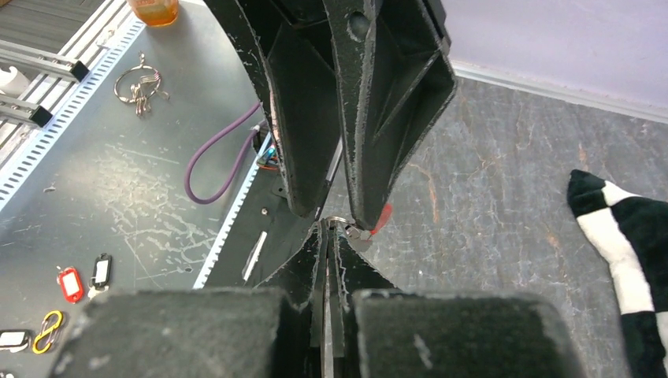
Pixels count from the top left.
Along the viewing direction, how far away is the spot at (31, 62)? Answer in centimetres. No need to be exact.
Maybe 62 centimetres.
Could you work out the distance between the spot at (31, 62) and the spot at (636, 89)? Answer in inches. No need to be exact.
Straight line: 43 inches.
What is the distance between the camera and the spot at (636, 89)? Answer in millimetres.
613 millimetres or so.
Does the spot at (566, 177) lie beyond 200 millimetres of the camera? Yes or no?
Yes.
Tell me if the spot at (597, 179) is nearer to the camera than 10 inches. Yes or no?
No.
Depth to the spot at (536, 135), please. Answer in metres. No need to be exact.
0.56 metres from the camera.
